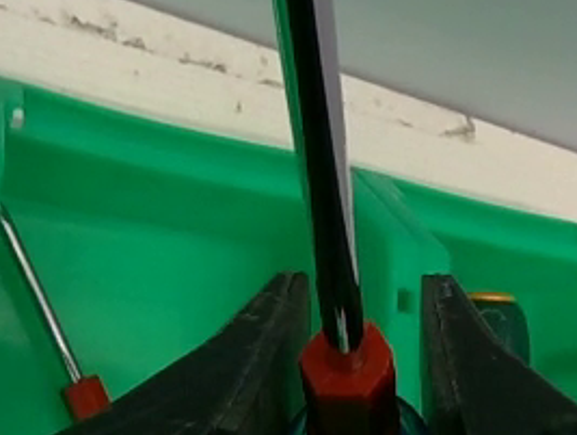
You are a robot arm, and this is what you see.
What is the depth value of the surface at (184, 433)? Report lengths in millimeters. 82 mm
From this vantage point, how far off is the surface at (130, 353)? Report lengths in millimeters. 263 mm
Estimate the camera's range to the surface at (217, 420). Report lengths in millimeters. 85 mm
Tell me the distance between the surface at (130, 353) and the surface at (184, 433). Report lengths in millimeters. 187 mm
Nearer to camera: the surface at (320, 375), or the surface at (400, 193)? The surface at (320, 375)
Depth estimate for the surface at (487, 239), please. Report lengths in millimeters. 291 mm
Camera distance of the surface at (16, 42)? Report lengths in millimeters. 277 mm
